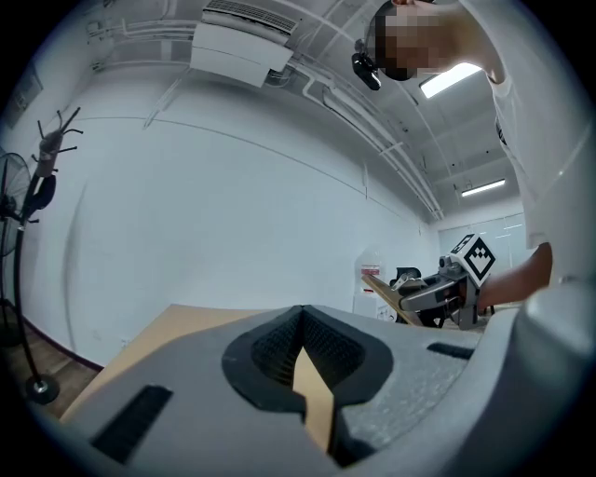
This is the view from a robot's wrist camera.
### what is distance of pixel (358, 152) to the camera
208cm

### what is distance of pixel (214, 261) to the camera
86cm

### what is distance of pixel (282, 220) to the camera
117cm

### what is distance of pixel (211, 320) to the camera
61cm

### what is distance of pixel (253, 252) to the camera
101cm

